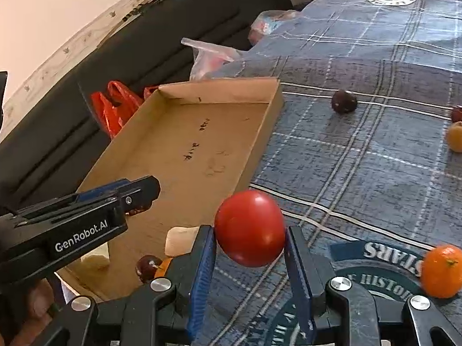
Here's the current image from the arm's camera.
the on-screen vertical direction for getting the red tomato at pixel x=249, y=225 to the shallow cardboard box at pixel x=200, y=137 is up
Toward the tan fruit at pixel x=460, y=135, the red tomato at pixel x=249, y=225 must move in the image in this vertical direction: up.
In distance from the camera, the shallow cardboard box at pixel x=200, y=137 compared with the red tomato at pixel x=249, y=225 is farther.
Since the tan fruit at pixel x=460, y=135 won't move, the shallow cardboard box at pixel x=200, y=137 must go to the right in the image to meet it.
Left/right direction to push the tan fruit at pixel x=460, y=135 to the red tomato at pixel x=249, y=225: left.
